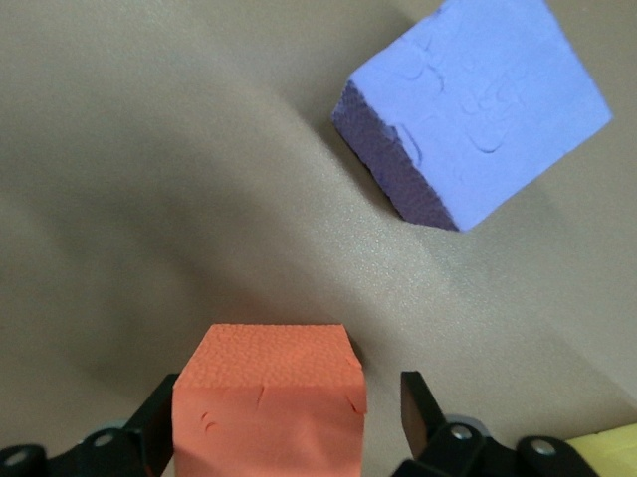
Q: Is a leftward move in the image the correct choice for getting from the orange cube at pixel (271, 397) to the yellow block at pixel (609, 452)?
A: no
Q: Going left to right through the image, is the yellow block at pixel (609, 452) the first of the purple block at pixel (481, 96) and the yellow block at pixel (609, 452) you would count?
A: no
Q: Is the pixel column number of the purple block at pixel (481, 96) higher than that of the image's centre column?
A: yes
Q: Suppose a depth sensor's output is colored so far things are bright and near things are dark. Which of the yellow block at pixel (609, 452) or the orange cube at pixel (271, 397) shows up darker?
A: the orange cube
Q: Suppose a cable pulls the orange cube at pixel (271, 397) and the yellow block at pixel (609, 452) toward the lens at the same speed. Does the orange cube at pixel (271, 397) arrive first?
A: yes
